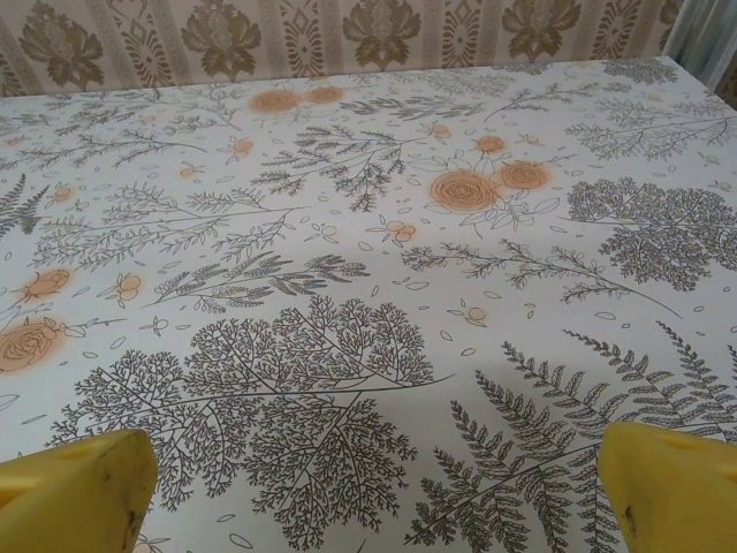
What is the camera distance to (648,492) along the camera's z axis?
0.079m

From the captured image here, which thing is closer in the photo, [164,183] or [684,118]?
[164,183]

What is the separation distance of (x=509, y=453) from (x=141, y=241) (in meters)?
0.219

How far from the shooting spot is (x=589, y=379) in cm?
18.5

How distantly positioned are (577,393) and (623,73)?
31.3 cm

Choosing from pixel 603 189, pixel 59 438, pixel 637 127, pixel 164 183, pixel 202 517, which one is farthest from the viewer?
pixel 637 127

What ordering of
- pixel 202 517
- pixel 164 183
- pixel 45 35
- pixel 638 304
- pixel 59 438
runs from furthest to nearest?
1. pixel 45 35
2. pixel 164 183
3. pixel 638 304
4. pixel 59 438
5. pixel 202 517

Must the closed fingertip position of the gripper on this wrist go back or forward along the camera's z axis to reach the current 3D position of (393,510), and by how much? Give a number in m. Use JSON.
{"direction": "forward", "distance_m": 0.061}

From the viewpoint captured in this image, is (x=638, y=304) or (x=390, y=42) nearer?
(x=638, y=304)

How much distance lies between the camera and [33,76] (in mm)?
409

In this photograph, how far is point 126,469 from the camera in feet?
0.277

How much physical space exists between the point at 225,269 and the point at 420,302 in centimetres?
10.4

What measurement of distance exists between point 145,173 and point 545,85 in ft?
1.014

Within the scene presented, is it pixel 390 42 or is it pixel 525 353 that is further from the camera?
pixel 390 42

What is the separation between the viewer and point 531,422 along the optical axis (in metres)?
0.173

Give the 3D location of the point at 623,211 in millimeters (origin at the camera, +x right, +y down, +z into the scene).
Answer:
(143, -37, 254)

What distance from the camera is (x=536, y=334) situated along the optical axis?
0.201 meters

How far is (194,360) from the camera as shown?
19.9cm

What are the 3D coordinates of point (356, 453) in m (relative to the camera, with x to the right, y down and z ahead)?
(-0.006, 0.066, 0.168)

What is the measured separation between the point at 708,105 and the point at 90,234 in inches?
17.00

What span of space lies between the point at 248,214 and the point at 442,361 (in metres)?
0.145

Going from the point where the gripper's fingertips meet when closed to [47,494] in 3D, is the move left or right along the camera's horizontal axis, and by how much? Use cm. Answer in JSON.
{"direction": "left", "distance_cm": 5.0}

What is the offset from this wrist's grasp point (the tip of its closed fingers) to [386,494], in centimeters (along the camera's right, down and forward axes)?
(0.4, 4.2, 6.5)

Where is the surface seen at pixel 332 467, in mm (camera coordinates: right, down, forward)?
(-15, 70, 165)

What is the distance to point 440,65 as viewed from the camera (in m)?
0.422

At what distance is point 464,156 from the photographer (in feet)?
0.974

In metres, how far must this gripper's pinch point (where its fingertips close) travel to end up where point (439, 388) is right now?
0.096
